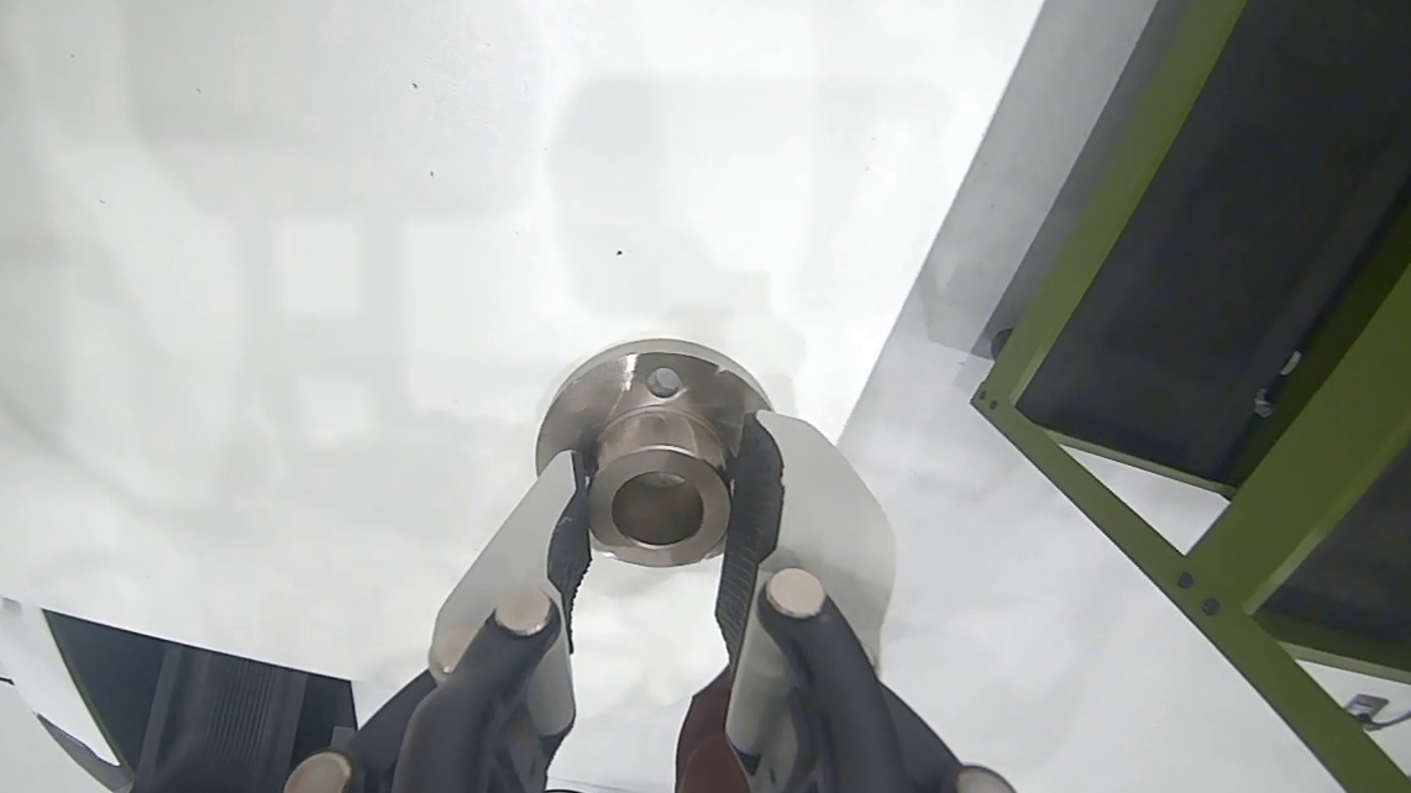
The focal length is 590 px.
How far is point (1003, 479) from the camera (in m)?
0.854
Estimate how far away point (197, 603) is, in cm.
16.9
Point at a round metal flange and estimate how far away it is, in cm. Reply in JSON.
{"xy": [652, 414], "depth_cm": 12.5}
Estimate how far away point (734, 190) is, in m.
0.109
